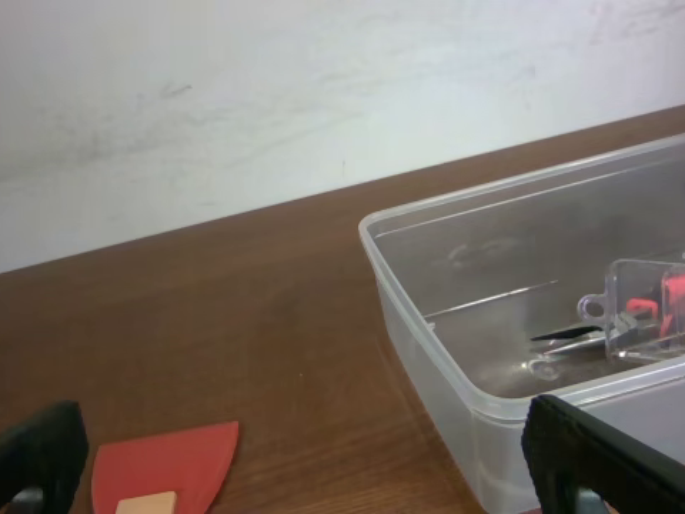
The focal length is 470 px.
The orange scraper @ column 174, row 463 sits 9.1 in from the gripper's fingertips.
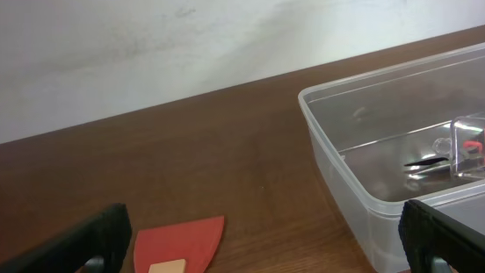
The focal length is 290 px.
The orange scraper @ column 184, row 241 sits 9.1 in from the gripper's fingertips.
